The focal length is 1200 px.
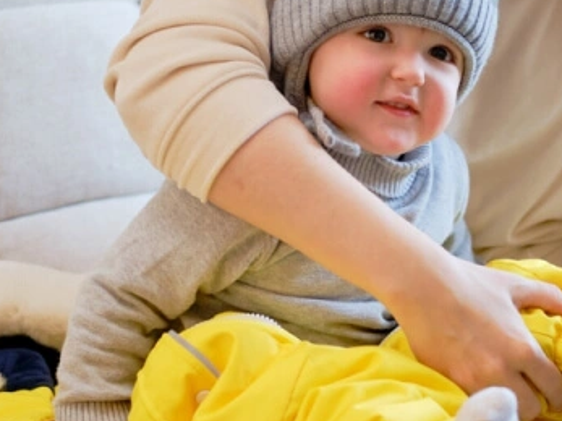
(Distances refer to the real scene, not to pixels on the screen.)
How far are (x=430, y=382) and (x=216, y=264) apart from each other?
0.75ft

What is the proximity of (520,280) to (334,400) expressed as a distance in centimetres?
20

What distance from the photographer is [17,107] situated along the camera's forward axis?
144cm

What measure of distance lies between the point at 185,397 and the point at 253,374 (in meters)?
0.06

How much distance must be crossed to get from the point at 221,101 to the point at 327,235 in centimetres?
14

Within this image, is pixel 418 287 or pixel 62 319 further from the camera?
pixel 62 319

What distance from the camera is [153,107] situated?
38.4 inches

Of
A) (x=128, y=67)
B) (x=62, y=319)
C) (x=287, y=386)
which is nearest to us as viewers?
(x=287, y=386)

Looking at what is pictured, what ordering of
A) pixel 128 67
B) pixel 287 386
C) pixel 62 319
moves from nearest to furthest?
1. pixel 287 386
2. pixel 128 67
3. pixel 62 319

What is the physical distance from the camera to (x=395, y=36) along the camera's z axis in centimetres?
99

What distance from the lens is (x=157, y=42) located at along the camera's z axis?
3.27 ft

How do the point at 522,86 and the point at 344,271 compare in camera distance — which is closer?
the point at 344,271

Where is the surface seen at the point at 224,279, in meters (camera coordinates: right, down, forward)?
(-0.05, 0.06, 1.02)

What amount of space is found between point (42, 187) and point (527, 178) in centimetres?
57

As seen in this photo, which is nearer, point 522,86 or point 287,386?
point 287,386

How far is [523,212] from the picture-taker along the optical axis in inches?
50.0

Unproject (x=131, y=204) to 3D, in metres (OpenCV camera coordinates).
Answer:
(-0.19, -0.01, 1.53)

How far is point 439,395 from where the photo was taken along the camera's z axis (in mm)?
838

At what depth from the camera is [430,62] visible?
1.01 meters

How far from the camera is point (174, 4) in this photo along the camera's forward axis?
1.02 meters

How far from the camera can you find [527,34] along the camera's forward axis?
4.18 ft

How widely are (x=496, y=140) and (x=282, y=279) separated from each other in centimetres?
36

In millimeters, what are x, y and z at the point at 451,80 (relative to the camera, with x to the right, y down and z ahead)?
(145, -111, 1015)
